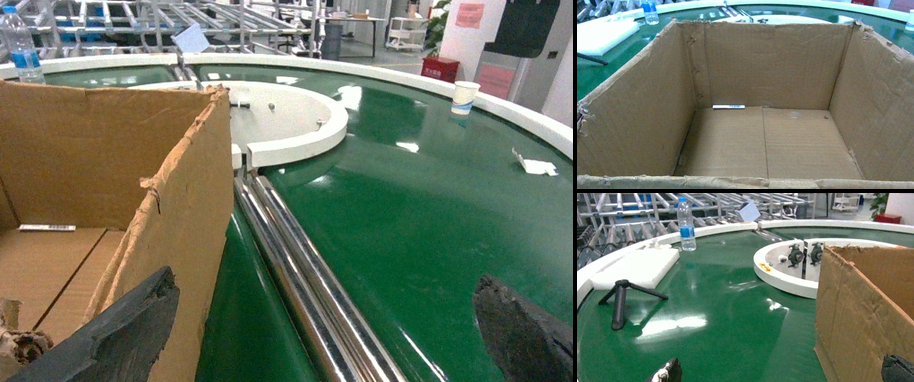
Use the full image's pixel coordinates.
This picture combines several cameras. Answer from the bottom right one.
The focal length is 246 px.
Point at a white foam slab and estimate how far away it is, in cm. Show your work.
Position in the image: (637, 266)
Edge pixels: (590, 278), (673, 264)
Size in the image = √((673 − 590)² + (278 − 264)²) = 84 px
Actual size ≈ 26.0 cm
Depth = focal length × actual size / size in the image = 246 × 26.0 / 84 = 76.1 cm
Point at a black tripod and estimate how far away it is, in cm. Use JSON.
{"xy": [621, 302], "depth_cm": 57.4}
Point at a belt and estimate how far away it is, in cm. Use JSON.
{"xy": [721, 341], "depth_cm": 50.9}
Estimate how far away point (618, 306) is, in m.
0.57
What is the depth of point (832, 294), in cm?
34.2
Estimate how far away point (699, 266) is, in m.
0.90
